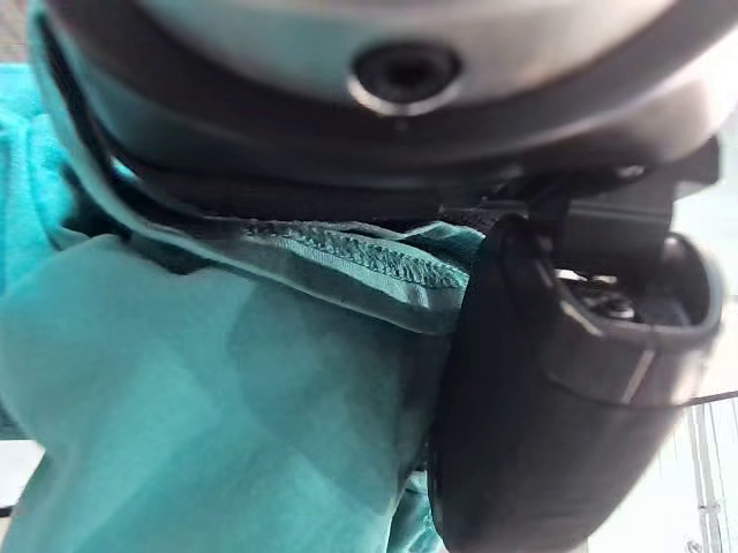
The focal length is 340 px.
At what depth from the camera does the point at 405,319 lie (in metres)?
0.081

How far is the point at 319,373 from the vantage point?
0.078m

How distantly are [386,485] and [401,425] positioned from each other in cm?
1.3

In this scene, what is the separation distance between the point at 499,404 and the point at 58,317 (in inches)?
3.66

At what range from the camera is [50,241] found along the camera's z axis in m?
0.084

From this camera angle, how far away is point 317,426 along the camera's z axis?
75mm

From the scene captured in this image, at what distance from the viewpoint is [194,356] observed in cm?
7.5

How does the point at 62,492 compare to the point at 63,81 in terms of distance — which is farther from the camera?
the point at 62,492

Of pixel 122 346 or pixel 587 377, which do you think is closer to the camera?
pixel 587 377

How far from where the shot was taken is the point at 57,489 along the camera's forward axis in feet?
0.219

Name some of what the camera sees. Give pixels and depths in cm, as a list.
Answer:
- teal cloth (174, 380): 7.2 cm

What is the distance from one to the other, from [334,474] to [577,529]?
0.154 feet

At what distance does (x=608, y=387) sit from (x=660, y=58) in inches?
1.53

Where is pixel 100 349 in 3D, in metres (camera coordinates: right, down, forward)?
(-0.060, 0.012, 0.073)

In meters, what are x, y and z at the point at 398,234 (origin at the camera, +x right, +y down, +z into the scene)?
(0.004, -0.016, 0.089)

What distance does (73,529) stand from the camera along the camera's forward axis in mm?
62

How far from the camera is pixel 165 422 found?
69 mm
